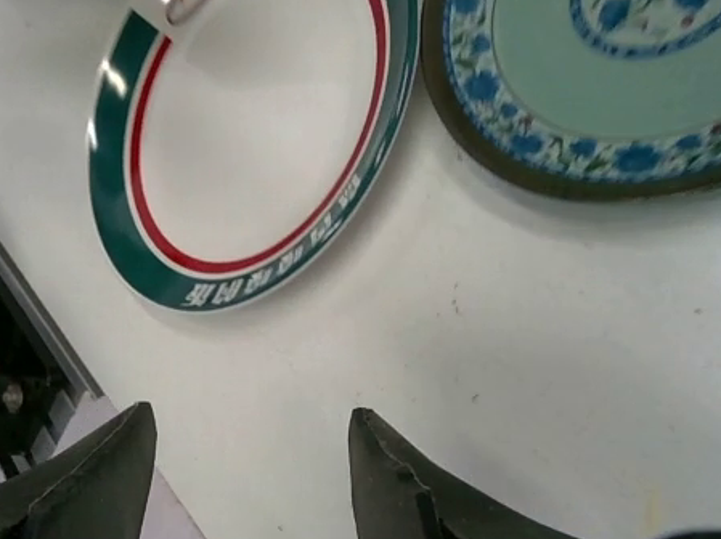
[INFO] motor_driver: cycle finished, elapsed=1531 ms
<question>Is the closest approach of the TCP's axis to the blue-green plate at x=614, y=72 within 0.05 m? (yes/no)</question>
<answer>No</answer>
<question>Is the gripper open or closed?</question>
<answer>It is open.</answer>
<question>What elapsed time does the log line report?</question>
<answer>The log line reports an elapsed time of 1531 ms.</answer>
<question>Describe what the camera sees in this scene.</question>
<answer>A white, slightly speckled surface holds a white plate with a dark green rim and a red ring, next to a pale green item with a blue floral border. Two dark gripper fingers reach in from the bottom, and a dark gap shows past the edge of the surface at the left.</answer>
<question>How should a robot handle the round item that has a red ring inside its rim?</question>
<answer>Grip it gently by the rim and keep it level, so it doesn't slip or get knocked.</answer>
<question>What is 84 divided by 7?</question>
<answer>12</answer>
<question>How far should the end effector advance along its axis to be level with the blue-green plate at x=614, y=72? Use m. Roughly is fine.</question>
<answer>0.12 m</answer>
